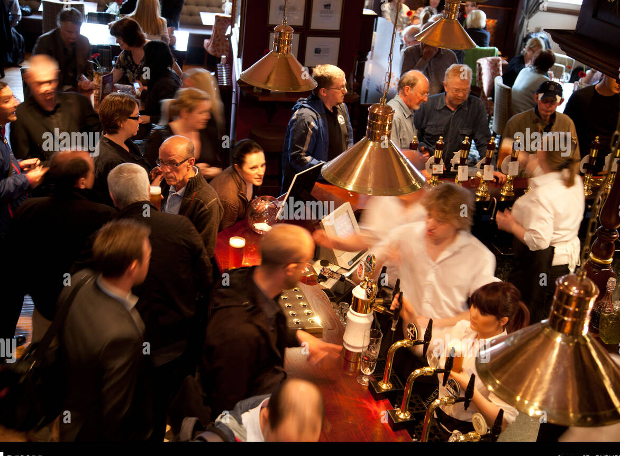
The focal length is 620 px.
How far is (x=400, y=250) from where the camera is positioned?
137 inches

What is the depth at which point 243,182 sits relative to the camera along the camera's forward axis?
13.4 feet

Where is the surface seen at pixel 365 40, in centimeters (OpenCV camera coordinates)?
(66, -222, 736)

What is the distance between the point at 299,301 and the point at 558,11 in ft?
36.1

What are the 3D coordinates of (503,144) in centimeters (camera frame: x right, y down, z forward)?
(168, -73, 538)

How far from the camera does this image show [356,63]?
7.24m

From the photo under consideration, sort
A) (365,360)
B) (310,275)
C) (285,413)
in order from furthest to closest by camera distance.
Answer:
(310,275), (365,360), (285,413)

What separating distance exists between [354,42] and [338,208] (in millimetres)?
3775

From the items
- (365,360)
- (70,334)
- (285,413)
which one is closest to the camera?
(285,413)

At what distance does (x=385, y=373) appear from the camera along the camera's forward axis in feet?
9.13

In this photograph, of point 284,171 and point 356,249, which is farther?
point 284,171

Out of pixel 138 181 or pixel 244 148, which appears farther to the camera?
pixel 244 148

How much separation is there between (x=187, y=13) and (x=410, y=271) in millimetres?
10266

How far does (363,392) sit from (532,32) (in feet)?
35.7

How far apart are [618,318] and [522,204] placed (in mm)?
995

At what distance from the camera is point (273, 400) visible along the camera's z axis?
2074 millimetres

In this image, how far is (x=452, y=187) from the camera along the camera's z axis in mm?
3305

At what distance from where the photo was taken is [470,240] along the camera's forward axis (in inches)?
130

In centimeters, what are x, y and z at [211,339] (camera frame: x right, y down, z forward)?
(-40, 45, 248)

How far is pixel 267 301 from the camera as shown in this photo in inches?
104

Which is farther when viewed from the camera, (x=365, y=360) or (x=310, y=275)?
(x=310, y=275)

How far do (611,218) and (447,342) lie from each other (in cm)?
157

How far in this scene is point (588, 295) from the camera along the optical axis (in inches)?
49.5
